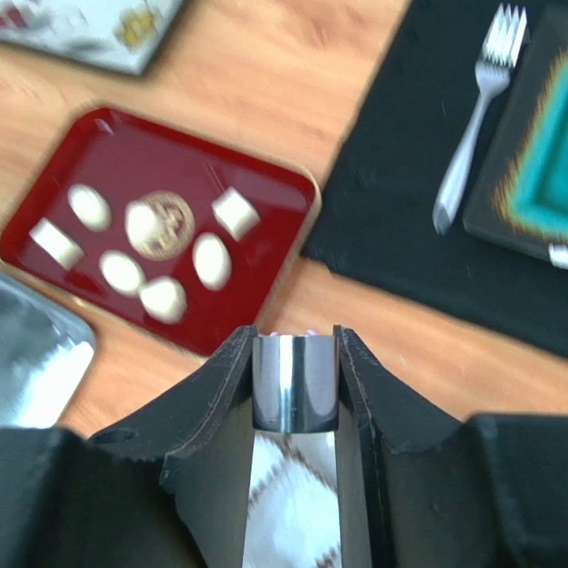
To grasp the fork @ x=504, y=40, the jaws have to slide right.
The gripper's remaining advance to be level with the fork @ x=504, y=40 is 344 mm.
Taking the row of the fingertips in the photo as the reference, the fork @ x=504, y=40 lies above it.
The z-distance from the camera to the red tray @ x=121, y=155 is 446 mm.
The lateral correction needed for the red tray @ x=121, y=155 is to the left.
